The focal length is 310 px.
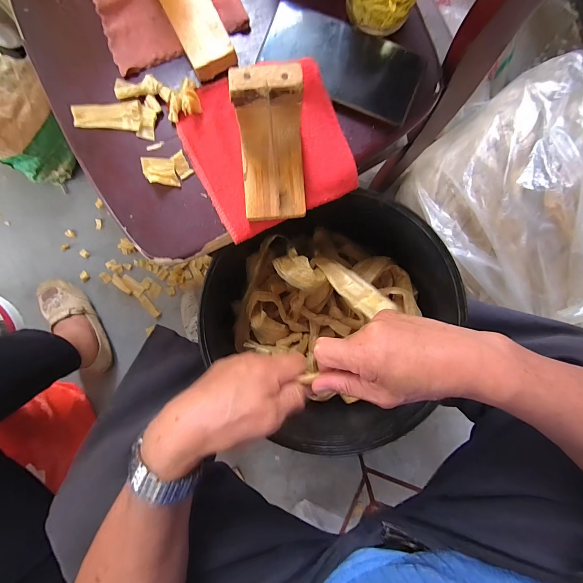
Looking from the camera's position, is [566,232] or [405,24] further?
[566,232]

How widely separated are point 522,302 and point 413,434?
413mm

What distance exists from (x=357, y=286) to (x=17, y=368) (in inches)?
21.78

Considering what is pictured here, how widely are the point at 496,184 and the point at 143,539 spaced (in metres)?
0.641

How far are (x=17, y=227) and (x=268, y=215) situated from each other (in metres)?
0.813

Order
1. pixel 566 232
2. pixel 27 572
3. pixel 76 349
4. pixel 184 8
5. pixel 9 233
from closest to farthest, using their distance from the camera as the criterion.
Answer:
pixel 184 8
pixel 27 572
pixel 566 232
pixel 76 349
pixel 9 233

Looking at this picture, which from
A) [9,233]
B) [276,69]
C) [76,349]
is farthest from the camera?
[9,233]

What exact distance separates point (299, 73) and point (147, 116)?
175 mm

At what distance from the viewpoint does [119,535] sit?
0.234 m

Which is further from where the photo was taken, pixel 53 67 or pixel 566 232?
pixel 566 232

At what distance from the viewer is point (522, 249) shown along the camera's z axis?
52.3cm

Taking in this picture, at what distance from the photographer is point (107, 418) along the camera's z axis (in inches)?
14.23

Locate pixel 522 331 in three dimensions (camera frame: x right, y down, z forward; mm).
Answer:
(309, 54, 419)

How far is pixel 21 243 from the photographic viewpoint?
0.778 meters

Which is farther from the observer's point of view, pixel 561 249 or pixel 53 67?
pixel 561 249

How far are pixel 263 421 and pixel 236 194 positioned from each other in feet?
0.732

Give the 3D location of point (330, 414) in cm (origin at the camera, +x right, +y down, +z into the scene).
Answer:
(6.2, 19.5, 49.8)

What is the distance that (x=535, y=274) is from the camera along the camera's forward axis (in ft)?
1.723

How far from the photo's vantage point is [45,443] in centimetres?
61.8

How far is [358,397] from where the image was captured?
267 mm

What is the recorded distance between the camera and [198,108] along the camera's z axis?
32.3 centimetres

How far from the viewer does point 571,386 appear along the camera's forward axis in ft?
0.775

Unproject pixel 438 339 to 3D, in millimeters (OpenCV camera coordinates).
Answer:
(118, 38, 251)
